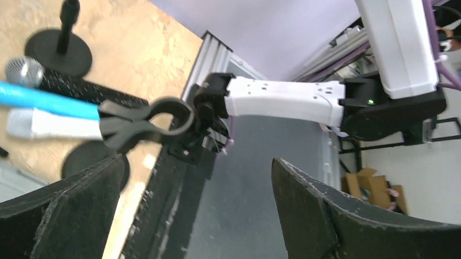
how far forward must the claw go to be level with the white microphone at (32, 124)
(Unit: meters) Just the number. 0.166
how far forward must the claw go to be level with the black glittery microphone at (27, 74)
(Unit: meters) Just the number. 0.235
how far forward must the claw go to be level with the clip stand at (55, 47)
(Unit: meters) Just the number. 0.326
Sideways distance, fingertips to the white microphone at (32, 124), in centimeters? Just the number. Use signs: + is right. -25.6
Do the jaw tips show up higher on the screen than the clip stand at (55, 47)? Nope.
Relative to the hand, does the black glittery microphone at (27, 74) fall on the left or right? left
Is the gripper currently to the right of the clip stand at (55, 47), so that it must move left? Yep.
